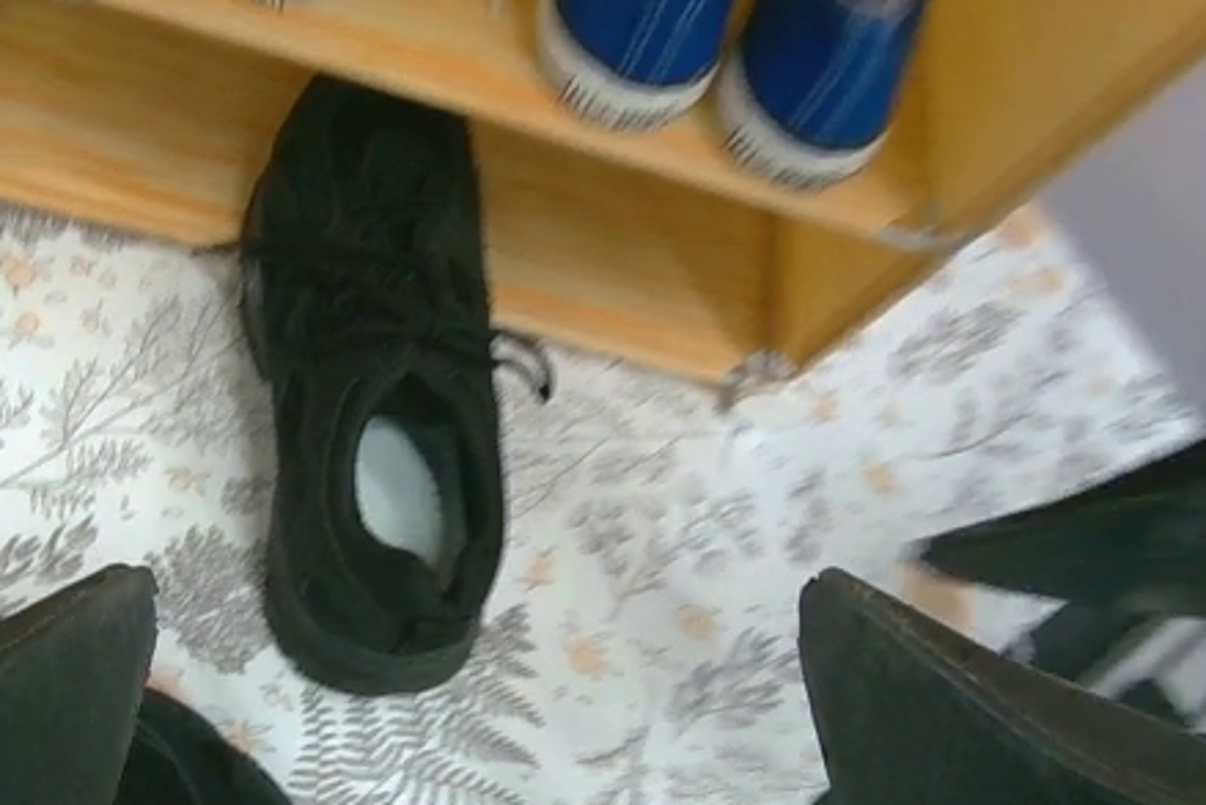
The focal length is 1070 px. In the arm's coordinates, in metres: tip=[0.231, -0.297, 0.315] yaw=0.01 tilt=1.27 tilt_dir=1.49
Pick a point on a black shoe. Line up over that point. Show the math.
Black shoe: at (366, 314)
Going straight down, the gripper lands at: (270, 771)
Error right in the image ≈ 0.015 m
Error up in the image ≈ 0.154 m
Image right, in the arm's axes = (cos(yaw), sin(yaw)) = (cos(0.01), sin(0.01)) = (1.000, 0.010)
Image up, in the arm's axes = (-sin(yaw), cos(yaw)) = (-0.010, 1.000)
Move = error right × image right + error up × image up = 0.015 × (1.000, 0.010) + 0.154 × (-0.010, 1.000) = (0.013, 0.154) m
Target = tip + move = (0.231, -0.297) + (0.013, 0.154) = (0.244, -0.143) m
Distance to move = √(0.013² + 0.154²) = 0.155 m
Already lined up (within 0.02 m)? 0.155 ≥ 0.02, so no
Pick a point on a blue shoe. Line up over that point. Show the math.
Blue shoe: at (811, 81)
Going straight down, the gripper lands at: (270, 771)
Error right in the image ≈ 0.145 m
Error up in the image ≈ 0.211 m
Image right, in the arm's axes = (cos(yaw), sin(yaw)) = (cos(0.01), sin(0.01)) = (1.000, 0.010)
Image up, in the arm's axes = (-sin(yaw), cos(yaw)) = (-0.010, 1.000)
Move = error right × image right + error up × image up = 0.145 × (1.000, 0.010) + 0.211 × (-0.010, 1.000) = (0.143, 0.212) m
Target = tip + move = (0.231, -0.297) + (0.143, 0.212) = (0.374, -0.085) m
Distance to move = √(0.143² + 0.212²) = 0.256 m
Already lined up (within 0.02 m)? 0.256 ≥ 0.02, so no
